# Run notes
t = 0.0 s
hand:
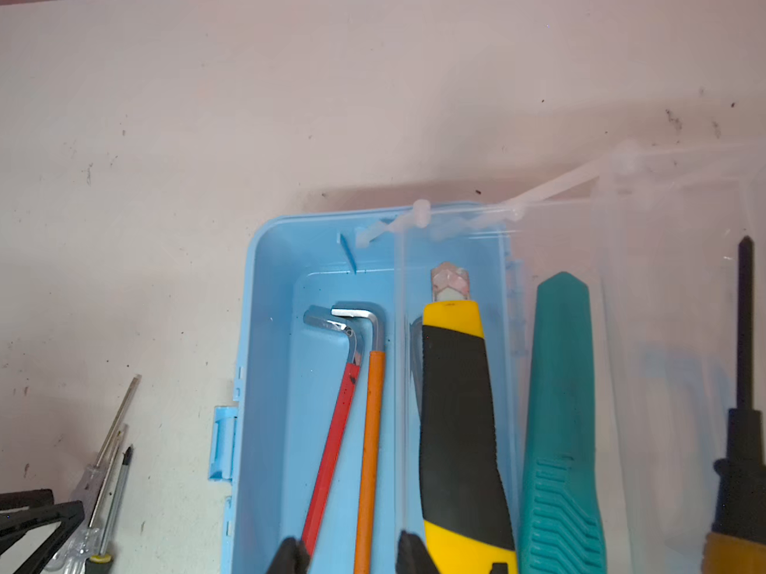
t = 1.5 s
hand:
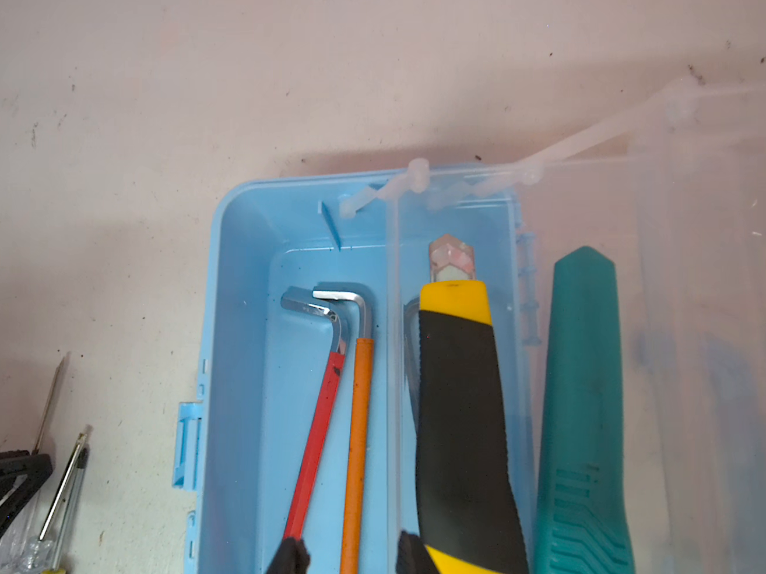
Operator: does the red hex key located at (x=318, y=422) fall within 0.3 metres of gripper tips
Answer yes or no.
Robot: Yes
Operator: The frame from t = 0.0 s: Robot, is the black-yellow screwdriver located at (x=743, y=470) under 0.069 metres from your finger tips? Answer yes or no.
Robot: No
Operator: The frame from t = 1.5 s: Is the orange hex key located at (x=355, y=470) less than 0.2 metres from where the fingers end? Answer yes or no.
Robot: Yes
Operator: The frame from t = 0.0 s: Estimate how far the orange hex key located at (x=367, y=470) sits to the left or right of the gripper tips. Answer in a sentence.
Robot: To be in line with the orange hex key located at (x=367, y=470), the fingertips should slide 0.018 metres right.
